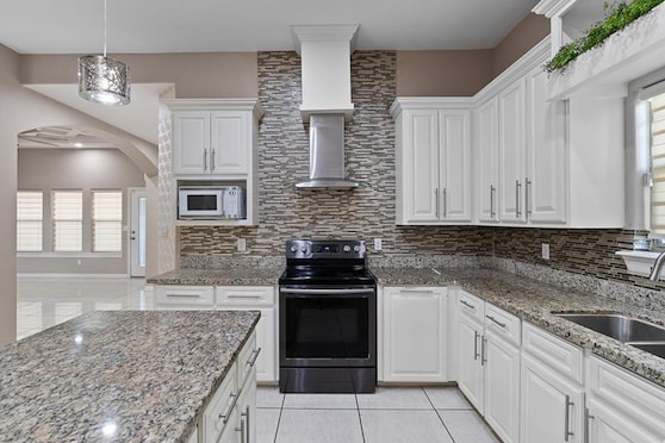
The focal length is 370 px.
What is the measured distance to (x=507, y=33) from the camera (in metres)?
3.27

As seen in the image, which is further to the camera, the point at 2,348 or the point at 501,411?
the point at 501,411

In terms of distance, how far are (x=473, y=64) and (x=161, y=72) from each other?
9.91 feet

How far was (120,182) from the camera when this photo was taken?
8.19 metres

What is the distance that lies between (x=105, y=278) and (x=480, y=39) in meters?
8.41

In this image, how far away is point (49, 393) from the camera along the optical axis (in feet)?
3.12

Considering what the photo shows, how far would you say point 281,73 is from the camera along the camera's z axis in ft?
11.6

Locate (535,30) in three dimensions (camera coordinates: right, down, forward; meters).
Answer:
(1.55, -1.47, 2.87)

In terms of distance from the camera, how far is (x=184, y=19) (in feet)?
9.77

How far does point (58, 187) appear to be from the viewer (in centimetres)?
812

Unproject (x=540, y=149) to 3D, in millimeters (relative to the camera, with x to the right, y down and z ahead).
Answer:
(1256, -438, 2286)

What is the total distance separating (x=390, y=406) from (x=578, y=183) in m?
1.92

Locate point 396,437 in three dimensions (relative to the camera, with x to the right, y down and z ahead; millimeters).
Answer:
(392, 1335, 2362)

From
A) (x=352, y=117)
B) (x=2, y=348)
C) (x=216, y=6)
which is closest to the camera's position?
(x=2, y=348)

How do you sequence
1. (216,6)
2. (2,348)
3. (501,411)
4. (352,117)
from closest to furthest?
(2,348), (501,411), (216,6), (352,117)

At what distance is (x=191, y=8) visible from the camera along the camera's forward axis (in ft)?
9.27

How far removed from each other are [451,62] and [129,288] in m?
6.78

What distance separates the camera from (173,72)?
11.7ft

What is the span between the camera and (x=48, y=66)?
3.63 m

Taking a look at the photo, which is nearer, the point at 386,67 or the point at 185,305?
the point at 185,305

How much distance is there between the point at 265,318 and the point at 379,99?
7.36 ft

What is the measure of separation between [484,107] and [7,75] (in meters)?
4.41

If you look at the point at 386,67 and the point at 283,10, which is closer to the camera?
the point at 283,10
